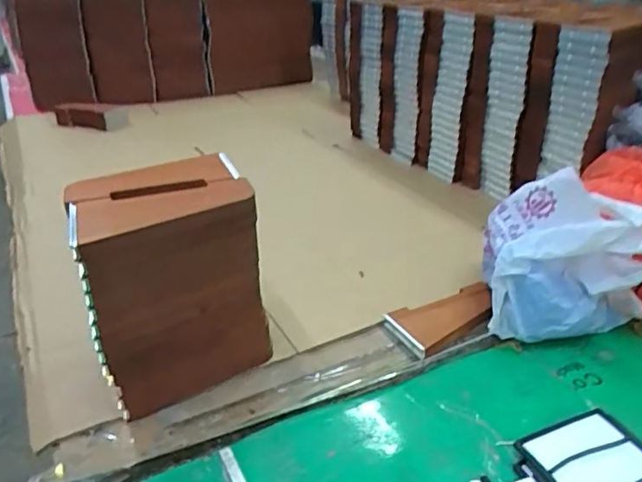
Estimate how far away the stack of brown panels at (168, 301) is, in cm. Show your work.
Opposite edges: (151, 166), (198, 393)
Actual span ≈ 22.7 cm
Span in pixels = √((198 − 151)² + (393 − 166)²) = 232 px
Focal length ≈ 550 px
Depth = focal length × actual span / span in pixels = 550 × 22.7 / 232 = 53.8 cm
